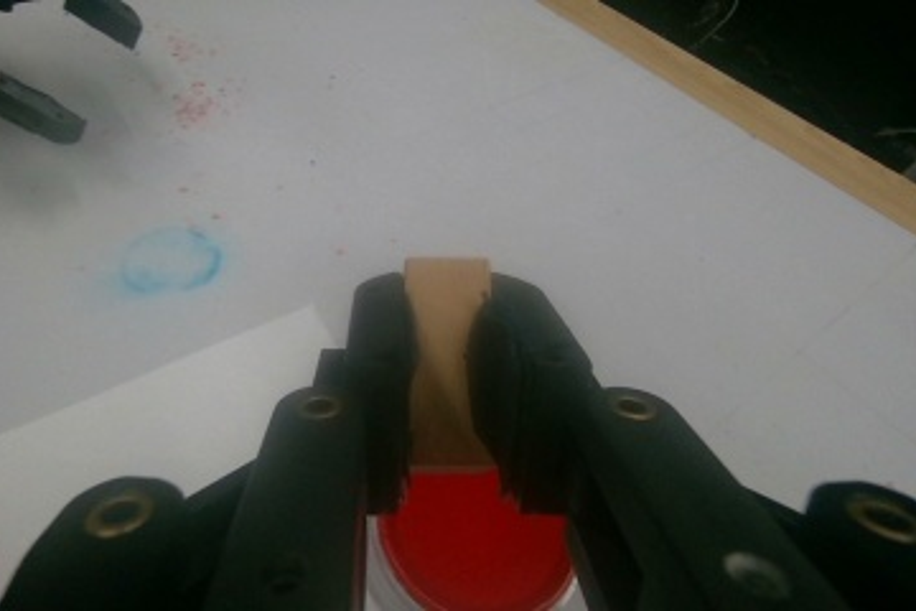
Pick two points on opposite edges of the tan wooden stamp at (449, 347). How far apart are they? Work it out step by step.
Physical size ≈ 3.8 cm
Edges: (448, 257), (451, 469)
Size in the image = sqrt((451 - 448)^2 + (469 - 257)^2) = 212 px
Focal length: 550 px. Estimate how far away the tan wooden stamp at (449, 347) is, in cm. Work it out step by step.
Depth = focal length * physical size / size in the image = 550 * 3.8 / 212 = 9.9 cm
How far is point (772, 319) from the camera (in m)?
0.29
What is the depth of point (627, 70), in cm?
43.3
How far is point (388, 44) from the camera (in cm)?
42.6
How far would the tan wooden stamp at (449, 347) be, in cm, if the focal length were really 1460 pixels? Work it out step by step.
Depth = focal length * physical size / size in the image = 1460 * 3.8 / 212 = 26.2 cm
